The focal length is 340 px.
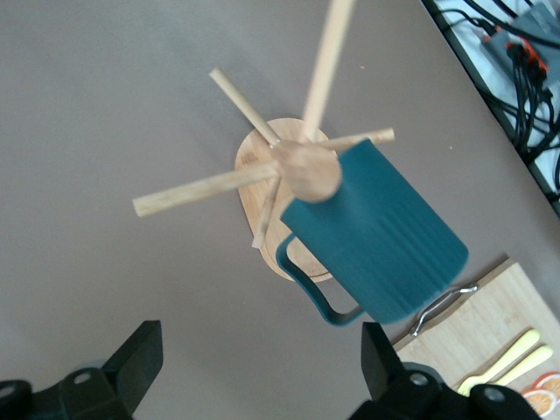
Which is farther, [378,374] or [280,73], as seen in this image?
[280,73]

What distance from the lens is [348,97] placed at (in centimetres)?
41.5

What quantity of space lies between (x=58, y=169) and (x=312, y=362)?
42.6cm

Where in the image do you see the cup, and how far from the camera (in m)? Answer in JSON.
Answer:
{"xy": [381, 234], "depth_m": 0.190}

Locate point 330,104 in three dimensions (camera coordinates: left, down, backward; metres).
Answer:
(-0.058, -0.134, -0.415)

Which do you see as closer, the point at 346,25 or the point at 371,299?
the point at 371,299

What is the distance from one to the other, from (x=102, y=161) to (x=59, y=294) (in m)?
0.189

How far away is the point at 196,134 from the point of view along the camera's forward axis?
0.411 meters

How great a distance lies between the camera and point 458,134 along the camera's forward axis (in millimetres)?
436

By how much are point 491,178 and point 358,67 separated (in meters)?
0.234

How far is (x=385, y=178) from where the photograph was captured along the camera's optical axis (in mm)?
198

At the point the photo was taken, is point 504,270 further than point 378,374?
Yes

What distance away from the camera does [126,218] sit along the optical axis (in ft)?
1.401

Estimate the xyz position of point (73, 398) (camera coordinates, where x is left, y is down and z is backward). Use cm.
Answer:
(6.1, 5.4, -9.8)

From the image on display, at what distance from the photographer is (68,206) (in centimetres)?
41.8

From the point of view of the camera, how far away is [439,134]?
0.434 metres

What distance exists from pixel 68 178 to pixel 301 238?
1.108 ft

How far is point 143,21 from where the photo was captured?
1.243ft
